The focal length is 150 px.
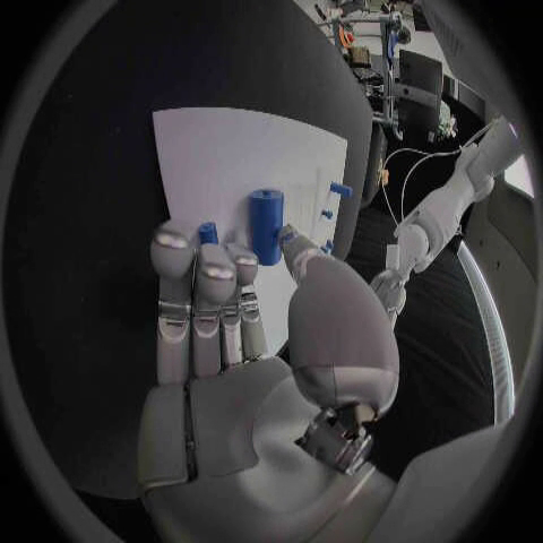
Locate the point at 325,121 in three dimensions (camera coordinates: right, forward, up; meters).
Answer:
(0.098, 0.199, 0.202)

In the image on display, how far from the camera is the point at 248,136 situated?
11.9 centimetres

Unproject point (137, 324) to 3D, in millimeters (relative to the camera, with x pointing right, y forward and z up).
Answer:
(-113, 100, -37)

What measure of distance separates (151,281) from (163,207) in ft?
0.158

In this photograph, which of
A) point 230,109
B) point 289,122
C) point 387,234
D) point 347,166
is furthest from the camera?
point 387,234

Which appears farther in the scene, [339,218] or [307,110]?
[339,218]

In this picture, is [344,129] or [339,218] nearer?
[344,129]

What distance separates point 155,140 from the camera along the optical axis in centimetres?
7.1

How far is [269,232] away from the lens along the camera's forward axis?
0.472 ft

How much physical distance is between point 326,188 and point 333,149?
0.211 ft

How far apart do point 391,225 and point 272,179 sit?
8.596ft

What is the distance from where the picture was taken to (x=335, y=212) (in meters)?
0.345

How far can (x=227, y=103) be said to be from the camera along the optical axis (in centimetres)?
9.4

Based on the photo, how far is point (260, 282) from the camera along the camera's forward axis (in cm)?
20.7

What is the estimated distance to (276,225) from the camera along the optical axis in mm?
143

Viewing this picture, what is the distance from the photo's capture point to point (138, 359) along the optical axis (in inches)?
4.22

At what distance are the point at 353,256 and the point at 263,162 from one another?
4.945ft

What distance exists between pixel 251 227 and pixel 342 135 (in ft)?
0.964

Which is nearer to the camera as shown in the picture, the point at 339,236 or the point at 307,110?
the point at 307,110

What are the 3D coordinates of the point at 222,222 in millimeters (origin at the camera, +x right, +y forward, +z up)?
(-41, 133, 36)

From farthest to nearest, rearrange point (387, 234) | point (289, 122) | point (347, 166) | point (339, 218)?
point (387, 234) > point (339, 218) > point (347, 166) > point (289, 122)

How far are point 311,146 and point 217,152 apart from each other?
0.498ft

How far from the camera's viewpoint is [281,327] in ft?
1.037
